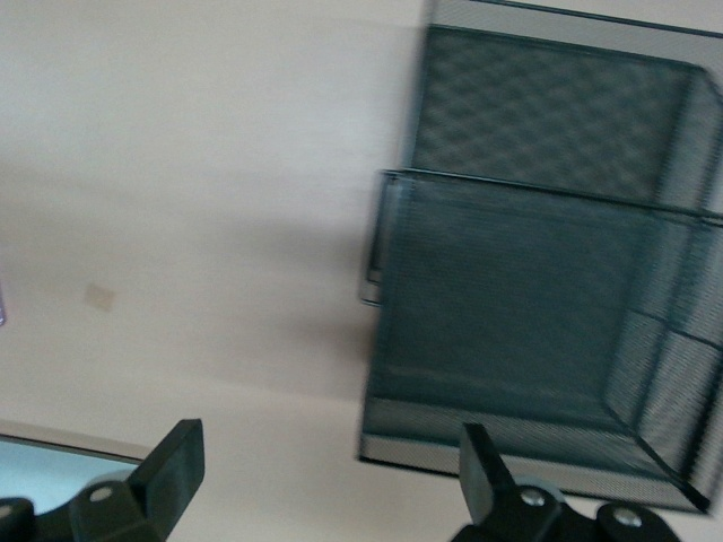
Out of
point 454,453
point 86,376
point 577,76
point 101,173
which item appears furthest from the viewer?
point 86,376

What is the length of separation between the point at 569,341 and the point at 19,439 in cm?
59.8

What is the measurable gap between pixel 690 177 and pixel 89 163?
54.7cm

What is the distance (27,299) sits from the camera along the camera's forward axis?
0.448m

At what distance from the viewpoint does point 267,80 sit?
0.400 m

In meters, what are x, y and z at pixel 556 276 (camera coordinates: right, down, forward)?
(0.185, 0.003, 0.421)

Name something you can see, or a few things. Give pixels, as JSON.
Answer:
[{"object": "mesh trays", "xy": [531, 293]}]

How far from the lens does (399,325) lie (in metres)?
0.436

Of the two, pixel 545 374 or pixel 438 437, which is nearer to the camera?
pixel 438 437

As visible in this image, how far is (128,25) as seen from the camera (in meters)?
0.395

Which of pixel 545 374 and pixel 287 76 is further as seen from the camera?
pixel 545 374

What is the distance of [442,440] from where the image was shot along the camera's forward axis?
0.325m

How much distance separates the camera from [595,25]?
38.0 centimetres

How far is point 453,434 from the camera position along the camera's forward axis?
0.334 m

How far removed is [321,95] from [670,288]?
35.0 cm

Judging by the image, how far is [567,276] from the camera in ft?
1.379

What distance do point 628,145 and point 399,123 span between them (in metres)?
0.211

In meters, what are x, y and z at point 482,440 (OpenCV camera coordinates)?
(0.036, 0.051, 0.133)
